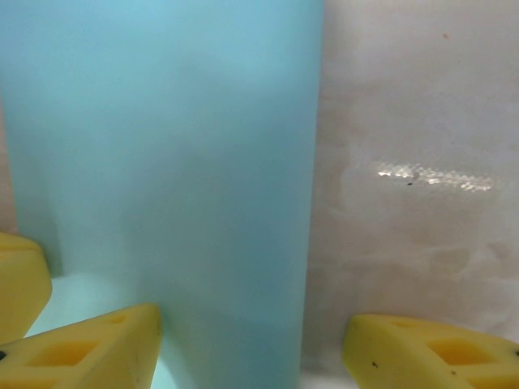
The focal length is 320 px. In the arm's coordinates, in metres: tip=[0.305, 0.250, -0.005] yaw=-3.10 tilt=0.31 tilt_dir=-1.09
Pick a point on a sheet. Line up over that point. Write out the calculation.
Sheet: at (163, 146)
Spot straight below the gripper: (261, 318)
Offset right in the picture ≈ -0.022 m
Offset up in the picture ≈ 0.050 m
Picture right, in the arm's axes = (cos(yaw), sin(yaw)) = (cos(-3.10), sin(-3.10)) = (-0.999, -0.042)
Picture up, in the arm's axes = (-sin(yaw), cos(yaw)) = (0.042, -0.999)
Move = offset right × picture right + offset up × picture up = -0.022 × (-0.999, -0.042) + 0.050 × (0.042, -0.999) = (0.024, -0.049) m
Goal = tip + move = (0.305, 0.250) + (0.024, -0.049) = (0.329, 0.201) m
Length of the move = √(0.024² + (-0.049)²) = 0.055 m
Lined up before moving (within 0.02 m)? 0.055 ≥ 0.02, so no
